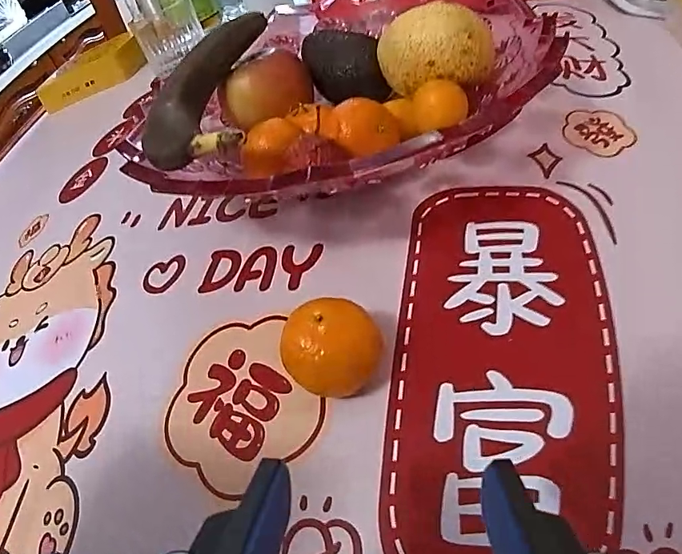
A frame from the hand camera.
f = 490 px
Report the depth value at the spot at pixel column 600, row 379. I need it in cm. 17.4 cm.
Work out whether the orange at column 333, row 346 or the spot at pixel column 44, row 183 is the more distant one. The spot at pixel column 44, row 183.
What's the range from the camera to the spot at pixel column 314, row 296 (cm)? 24.2 cm.
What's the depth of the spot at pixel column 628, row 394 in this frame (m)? 0.166 m.
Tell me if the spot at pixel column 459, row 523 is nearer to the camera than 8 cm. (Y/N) N.
